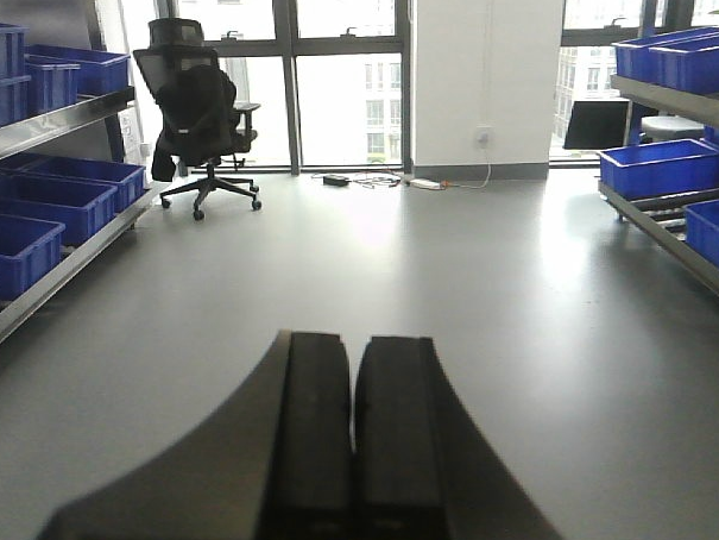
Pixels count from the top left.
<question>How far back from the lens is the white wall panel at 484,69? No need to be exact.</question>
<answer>371 cm.</answer>
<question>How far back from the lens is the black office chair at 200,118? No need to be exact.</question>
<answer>335 cm.</answer>
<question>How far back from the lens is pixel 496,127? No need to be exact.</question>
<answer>383 cm.</answer>
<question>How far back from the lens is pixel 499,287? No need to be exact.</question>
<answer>240 cm.</answer>
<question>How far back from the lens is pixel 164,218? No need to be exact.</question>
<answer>344 cm.</answer>
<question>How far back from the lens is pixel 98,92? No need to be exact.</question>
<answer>276 cm.</answer>
